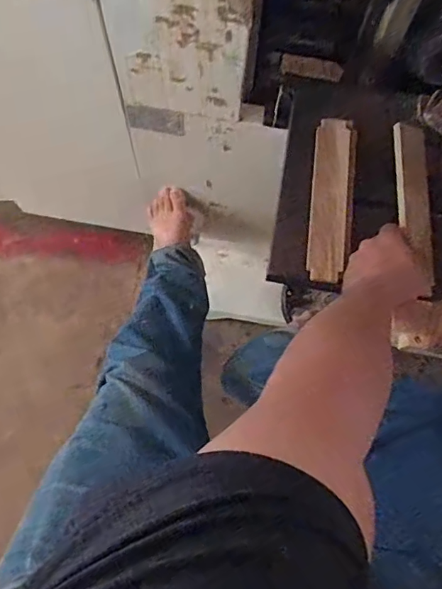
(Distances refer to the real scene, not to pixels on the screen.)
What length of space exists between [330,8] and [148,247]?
2.455 feet

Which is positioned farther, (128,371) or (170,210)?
(170,210)

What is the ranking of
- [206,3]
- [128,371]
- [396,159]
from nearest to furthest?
1. [206,3]
2. [396,159]
3. [128,371]

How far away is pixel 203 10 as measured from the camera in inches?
22.83

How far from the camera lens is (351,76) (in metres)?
0.822

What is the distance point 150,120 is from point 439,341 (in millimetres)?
581

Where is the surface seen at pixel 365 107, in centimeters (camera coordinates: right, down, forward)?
(24.9, -32.4, 80.7)

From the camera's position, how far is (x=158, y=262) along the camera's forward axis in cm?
104.6

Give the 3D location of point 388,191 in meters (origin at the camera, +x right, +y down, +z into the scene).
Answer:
(0.233, -0.144, 0.650)

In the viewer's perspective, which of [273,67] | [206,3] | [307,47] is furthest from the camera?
[273,67]

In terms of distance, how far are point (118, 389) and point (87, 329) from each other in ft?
2.537

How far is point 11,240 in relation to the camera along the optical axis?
1.405 m

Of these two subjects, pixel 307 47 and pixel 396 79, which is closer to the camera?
pixel 396 79

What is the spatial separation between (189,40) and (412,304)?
45.6 centimetres

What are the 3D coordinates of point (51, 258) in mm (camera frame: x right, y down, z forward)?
(-510, -109, 1403)

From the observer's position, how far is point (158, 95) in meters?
0.749

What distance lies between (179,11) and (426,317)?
1.628 ft

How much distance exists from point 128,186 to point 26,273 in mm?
607

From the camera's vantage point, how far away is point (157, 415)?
2.074 ft

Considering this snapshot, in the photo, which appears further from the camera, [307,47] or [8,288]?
[8,288]

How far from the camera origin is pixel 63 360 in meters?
1.418

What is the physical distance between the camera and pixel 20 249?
4.618 feet

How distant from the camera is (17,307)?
142.3 cm
